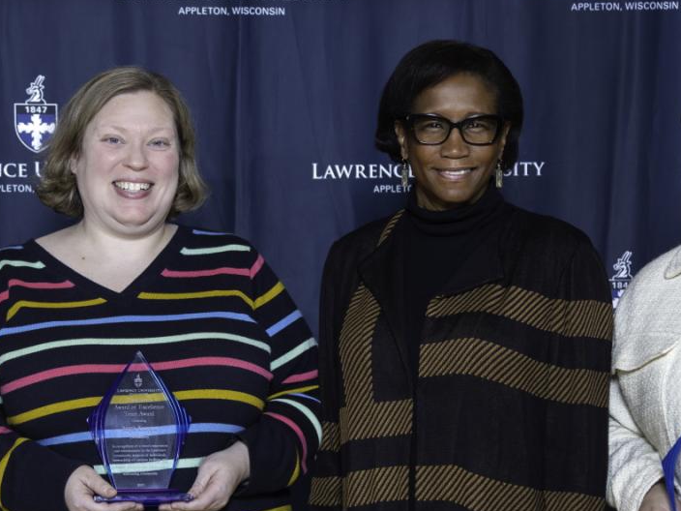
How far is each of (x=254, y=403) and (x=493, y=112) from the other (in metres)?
0.69

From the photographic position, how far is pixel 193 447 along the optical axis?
2093 millimetres

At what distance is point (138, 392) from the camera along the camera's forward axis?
2025 mm

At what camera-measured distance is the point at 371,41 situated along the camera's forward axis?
3.48 m

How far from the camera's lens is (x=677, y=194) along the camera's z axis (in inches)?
136

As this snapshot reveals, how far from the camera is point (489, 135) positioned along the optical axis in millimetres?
2346

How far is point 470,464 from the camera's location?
7.19 feet

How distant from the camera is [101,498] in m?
1.96

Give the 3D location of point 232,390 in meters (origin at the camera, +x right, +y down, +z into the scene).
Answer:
(-0.18, 0.23, 2.15)

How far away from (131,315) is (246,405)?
0.81 feet

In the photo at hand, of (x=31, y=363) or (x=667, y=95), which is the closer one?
(x=31, y=363)

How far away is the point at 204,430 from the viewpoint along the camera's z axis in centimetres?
210

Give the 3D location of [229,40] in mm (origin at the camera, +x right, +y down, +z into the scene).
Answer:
(-299, -578, 3464)

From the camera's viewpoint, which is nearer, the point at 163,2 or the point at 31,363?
the point at 31,363

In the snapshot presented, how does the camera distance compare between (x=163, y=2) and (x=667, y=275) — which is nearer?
(x=667, y=275)

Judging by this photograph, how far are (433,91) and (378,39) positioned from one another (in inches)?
45.5

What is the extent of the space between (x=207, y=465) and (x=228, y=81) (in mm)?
1631

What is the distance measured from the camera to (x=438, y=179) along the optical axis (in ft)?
7.68

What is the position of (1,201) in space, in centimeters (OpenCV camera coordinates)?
(-91, -15, 341)

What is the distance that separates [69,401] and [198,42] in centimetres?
162

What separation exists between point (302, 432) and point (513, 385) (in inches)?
14.5
